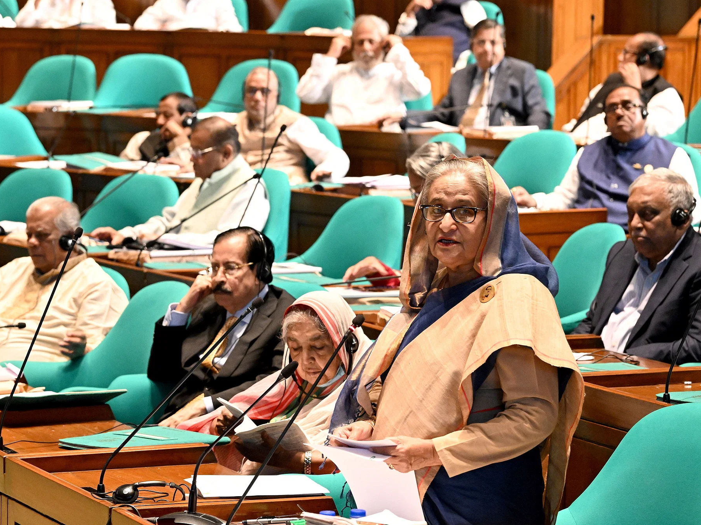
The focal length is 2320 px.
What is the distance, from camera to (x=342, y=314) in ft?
17.4

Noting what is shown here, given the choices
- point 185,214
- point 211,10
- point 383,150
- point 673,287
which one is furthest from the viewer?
point 211,10

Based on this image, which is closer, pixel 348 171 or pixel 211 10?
pixel 348 171

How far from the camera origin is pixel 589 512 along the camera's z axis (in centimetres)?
433

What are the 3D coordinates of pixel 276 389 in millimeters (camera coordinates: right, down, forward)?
(-184, 317, 5774)

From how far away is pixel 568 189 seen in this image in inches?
386

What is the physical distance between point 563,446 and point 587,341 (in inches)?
110

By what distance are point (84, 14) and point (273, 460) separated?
11850 millimetres

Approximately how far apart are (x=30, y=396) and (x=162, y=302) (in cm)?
140

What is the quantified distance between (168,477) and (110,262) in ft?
14.5

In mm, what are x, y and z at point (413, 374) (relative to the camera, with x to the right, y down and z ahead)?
(111, 196, 4066)

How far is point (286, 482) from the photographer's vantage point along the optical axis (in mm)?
4477

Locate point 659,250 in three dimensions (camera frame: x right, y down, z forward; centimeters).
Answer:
(89, -4, 671)

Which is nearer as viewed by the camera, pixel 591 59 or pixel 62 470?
pixel 62 470

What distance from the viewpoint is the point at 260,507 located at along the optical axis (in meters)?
4.23

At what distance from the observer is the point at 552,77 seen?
1533cm

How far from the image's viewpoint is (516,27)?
17.8m

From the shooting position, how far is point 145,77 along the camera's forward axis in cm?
1475

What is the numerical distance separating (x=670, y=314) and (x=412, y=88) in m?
6.45

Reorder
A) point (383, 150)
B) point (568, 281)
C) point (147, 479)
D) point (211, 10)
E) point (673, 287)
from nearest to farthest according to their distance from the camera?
1. point (147, 479)
2. point (673, 287)
3. point (568, 281)
4. point (383, 150)
5. point (211, 10)

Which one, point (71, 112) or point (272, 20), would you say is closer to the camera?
point (71, 112)

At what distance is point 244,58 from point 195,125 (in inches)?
169

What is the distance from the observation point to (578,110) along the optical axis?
15402 millimetres
